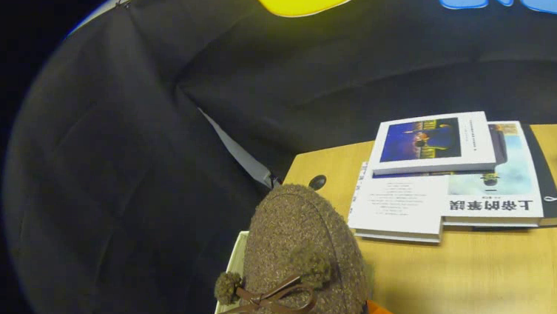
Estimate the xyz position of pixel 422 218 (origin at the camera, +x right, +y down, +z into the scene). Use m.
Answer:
(0.218, 0.104, 0.311)

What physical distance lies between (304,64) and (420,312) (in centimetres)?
73.4

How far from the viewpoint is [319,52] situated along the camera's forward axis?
2.040 feet

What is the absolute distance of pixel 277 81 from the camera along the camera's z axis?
75.5cm

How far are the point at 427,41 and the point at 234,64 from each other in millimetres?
585

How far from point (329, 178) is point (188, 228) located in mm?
613

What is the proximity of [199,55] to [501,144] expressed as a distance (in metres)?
0.954

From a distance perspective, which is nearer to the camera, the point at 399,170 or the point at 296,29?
the point at 399,170

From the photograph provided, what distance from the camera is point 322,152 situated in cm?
78.0

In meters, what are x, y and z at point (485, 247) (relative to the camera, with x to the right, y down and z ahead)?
(0.324, 0.155, 0.255)

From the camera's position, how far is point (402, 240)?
0.372m

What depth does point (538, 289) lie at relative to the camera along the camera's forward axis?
0.138 metres

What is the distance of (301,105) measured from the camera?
77.8cm

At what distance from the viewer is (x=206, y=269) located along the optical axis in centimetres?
88.0

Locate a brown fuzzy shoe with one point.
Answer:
(297,266)

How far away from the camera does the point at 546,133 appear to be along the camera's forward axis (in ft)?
1.017

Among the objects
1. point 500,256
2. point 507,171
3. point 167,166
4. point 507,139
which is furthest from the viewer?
point 167,166

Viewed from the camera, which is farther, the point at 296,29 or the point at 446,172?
the point at 296,29
